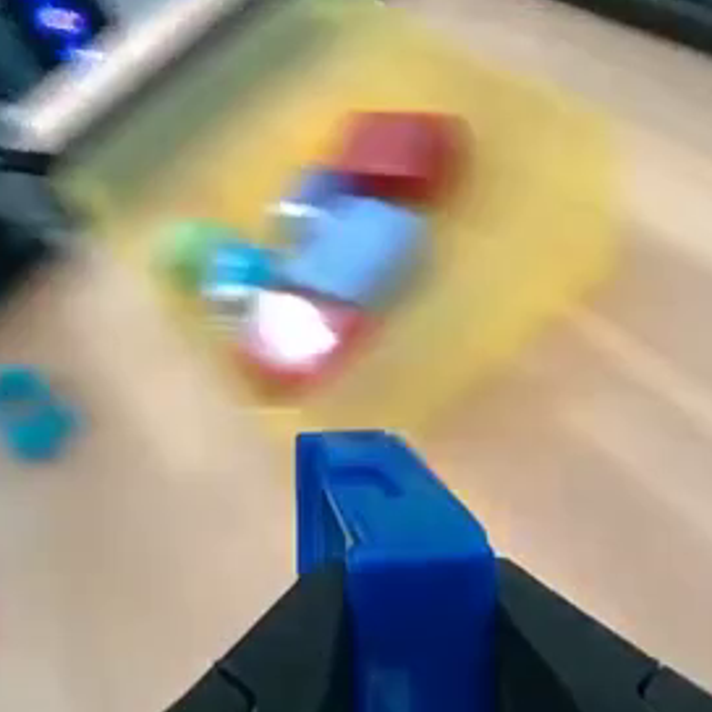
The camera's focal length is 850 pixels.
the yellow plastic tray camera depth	52 cm
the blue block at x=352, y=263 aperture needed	5 cm
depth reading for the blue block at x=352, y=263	40 cm
